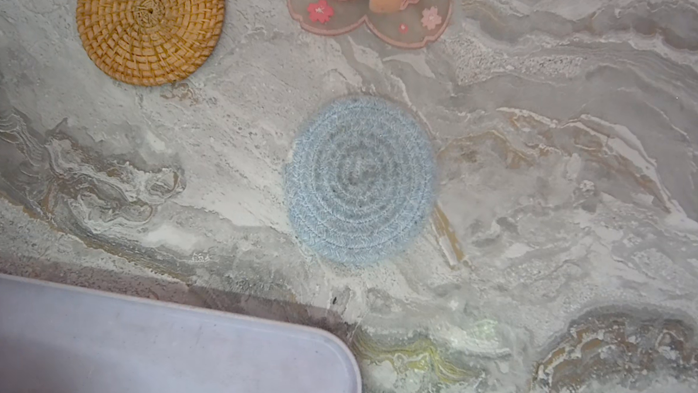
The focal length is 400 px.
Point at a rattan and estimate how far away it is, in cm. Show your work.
Pixel: (150, 9)
Edge pixels: (76, 9), (224, 9)
Apparent span = 224 − 76 = 148 px
Real span ≈ 10.8 cm
Distance from the camera = focal length × real span ÷ apparent span = 400 × 10.8 ÷ 148 = 29.2 cm
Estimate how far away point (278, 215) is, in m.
0.274
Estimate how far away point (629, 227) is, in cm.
26.8
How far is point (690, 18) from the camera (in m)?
0.282
